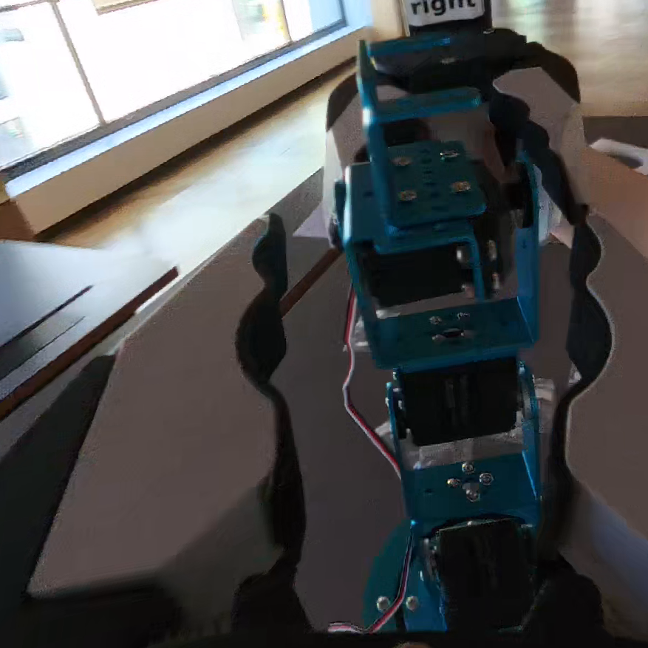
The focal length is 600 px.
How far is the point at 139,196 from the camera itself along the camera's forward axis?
4.087 m

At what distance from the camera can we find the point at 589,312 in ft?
0.308

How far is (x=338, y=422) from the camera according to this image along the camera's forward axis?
0.518m

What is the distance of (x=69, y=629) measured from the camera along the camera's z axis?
67 mm

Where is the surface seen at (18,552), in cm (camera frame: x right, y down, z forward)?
(-3.1, 2.4, 7.4)

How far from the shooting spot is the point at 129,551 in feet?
0.236

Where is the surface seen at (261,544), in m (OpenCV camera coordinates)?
(-0.006, 0.026, 0.078)

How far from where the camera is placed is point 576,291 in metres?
0.108

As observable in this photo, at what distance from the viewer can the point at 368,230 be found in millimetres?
151

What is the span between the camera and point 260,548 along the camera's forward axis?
0.078 meters

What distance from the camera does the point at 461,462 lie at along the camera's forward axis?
25.6 cm
